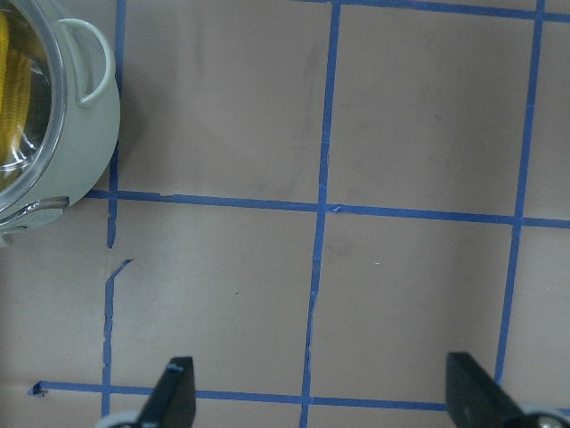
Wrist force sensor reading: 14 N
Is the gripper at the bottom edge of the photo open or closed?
The gripper is open.

What's the distance from my viewpoint to the pot seen at (63,148)?
35.6cm

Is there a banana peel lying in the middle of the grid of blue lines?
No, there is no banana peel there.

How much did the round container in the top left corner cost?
Can't tell from the photo.

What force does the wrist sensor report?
14 N

up or down in the picture so the gripper points at the pot seen at (63,148)
up

gripper has to go left to reach the pot seen at (63,148)?
yes

